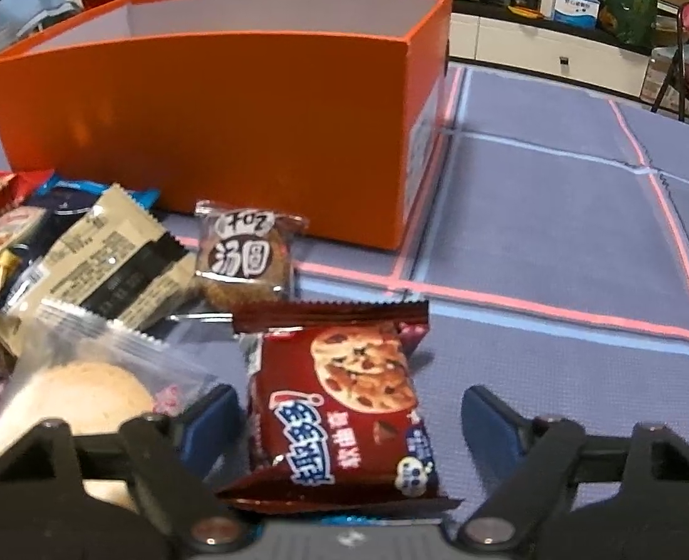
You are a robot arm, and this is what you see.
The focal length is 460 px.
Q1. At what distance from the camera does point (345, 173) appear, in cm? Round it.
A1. 20

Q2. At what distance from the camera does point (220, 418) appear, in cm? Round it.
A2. 12

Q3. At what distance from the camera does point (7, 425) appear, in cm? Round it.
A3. 12

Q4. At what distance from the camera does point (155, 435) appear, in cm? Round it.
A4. 8

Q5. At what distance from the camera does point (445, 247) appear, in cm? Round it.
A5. 23

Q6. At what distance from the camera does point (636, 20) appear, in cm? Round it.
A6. 104

